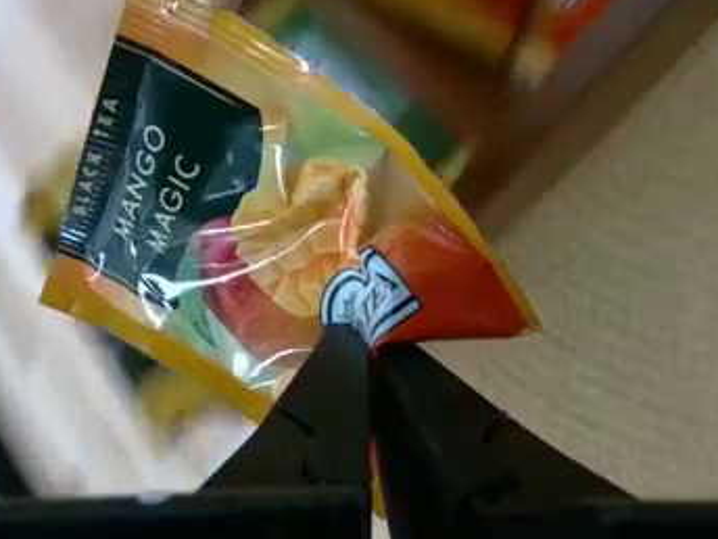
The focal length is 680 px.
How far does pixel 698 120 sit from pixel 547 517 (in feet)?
0.441

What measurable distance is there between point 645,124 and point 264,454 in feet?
0.446

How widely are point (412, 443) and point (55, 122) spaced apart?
0.258 meters

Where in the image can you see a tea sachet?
(266, 235)

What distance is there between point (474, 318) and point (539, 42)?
0.091m

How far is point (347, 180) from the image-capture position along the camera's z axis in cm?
10.6

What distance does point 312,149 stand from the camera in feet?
0.355

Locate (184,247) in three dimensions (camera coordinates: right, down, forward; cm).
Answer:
(-3.1, -0.4, 11.9)

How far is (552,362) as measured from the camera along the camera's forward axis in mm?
194

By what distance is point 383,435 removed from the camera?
9.2 centimetres

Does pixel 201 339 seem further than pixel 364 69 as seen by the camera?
No

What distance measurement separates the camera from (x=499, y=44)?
16.7cm

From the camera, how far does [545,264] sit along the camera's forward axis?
188mm

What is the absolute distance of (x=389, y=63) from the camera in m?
0.179

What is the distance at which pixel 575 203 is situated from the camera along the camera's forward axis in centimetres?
17.9

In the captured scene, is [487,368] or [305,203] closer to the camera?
[305,203]

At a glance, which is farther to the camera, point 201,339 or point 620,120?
point 620,120

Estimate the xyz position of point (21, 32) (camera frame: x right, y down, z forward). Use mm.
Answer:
(-145, -102, 277)
